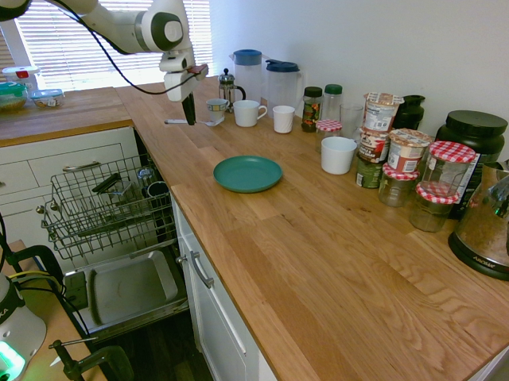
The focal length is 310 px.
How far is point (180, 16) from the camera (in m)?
0.79
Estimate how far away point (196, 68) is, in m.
0.95
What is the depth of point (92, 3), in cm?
55.6
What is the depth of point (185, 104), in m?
0.92
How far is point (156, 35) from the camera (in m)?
0.72
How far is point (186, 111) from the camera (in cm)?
94.0
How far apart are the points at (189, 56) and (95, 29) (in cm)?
23.3
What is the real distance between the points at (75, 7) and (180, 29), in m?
0.27
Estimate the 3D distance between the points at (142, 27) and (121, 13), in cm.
8.8
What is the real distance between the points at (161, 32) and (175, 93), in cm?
15.4
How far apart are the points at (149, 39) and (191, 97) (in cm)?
22.9
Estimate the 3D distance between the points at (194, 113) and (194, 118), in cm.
1.8
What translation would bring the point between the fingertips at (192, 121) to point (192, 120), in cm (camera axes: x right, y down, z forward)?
0.3, -0.1, -1.6
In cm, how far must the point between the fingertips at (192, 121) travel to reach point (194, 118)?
1.9
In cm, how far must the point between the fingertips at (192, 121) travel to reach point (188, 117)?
2.7
